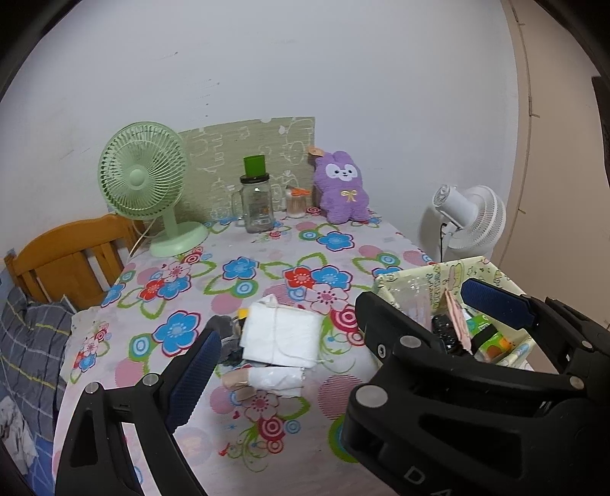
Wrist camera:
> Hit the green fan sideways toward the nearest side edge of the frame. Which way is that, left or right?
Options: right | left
left
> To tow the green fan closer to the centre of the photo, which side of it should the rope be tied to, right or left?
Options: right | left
right
